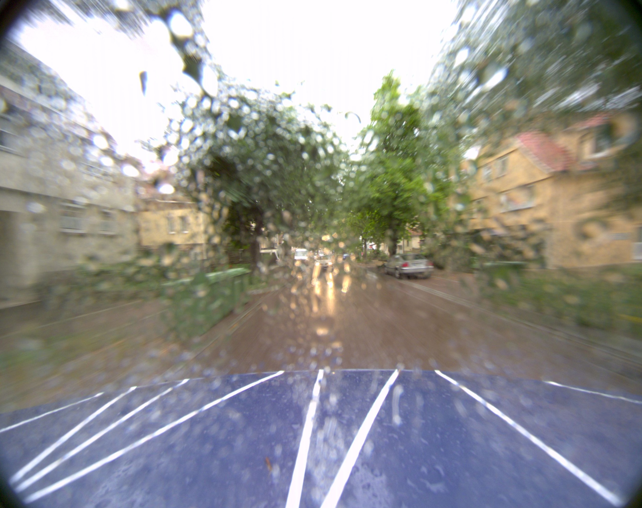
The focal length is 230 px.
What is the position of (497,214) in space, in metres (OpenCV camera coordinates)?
(12.60, -2.98, 16.23)

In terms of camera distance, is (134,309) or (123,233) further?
(123,233)

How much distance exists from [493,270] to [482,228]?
1278 centimetres

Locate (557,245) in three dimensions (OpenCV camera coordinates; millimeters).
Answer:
(13052, -607, 12491)

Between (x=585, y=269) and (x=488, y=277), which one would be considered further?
(x=585, y=269)

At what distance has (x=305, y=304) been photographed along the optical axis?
24.1 feet

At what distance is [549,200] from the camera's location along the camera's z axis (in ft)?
41.0

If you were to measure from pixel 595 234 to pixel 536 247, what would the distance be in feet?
9.90

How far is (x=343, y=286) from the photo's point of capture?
36.3 feet

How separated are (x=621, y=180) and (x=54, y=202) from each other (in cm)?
1668

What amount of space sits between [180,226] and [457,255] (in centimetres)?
2080

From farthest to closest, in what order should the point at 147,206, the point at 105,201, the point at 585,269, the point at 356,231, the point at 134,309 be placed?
the point at 356,231 → the point at 147,206 → the point at 585,269 → the point at 105,201 → the point at 134,309

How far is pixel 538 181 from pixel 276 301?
1601 centimetres

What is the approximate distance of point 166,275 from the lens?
1111 cm

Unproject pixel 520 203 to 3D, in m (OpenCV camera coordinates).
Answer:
(12.74, -3.38, 14.48)

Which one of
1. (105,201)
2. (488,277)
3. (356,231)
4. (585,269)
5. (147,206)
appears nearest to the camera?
(488,277)

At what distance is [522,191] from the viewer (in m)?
14.3

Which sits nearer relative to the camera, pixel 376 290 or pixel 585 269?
pixel 376 290

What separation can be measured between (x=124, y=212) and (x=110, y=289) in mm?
5402

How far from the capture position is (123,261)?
11.9m

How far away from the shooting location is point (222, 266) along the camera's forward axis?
58.1 feet

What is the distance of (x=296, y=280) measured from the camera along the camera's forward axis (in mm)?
14373

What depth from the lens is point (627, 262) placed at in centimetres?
1236
